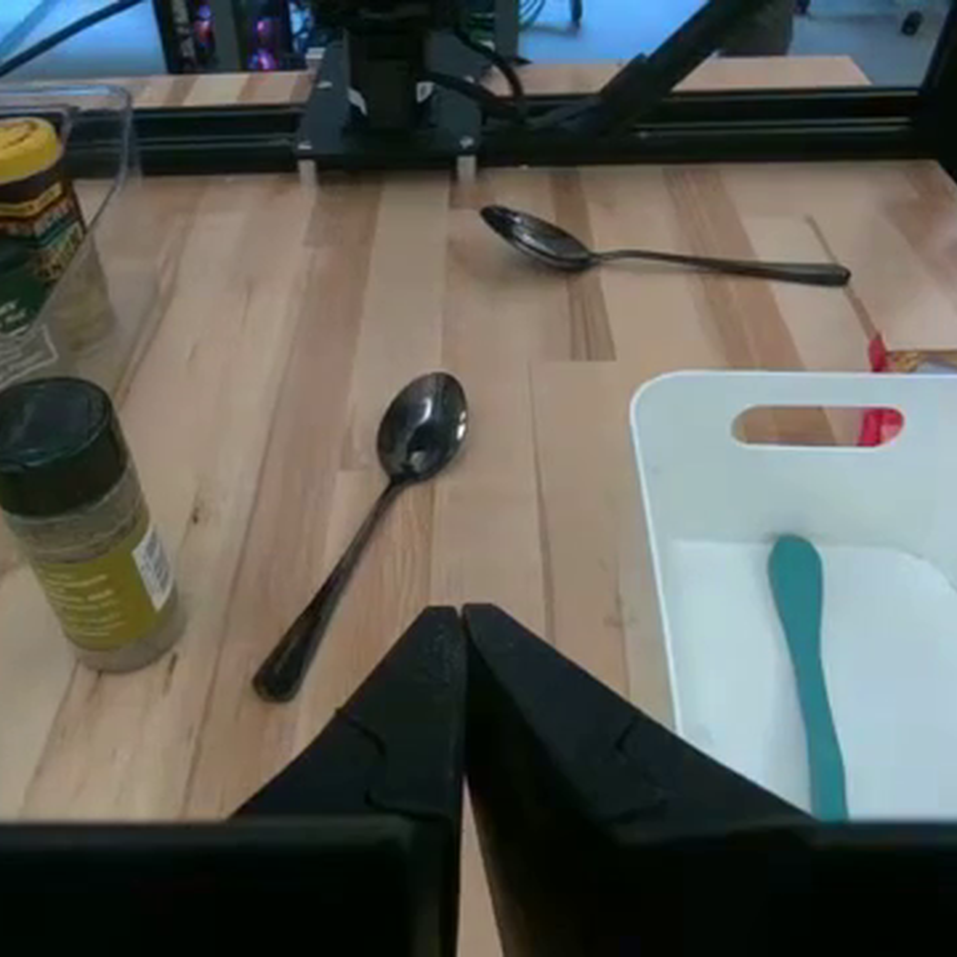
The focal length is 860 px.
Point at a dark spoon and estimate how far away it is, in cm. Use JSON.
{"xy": [424, 426], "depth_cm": 37.8}
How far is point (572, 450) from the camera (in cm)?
38.8
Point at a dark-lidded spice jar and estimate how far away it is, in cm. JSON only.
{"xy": [46, 439], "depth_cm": 25.2}
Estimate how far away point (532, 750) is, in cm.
7.3
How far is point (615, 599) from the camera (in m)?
0.329
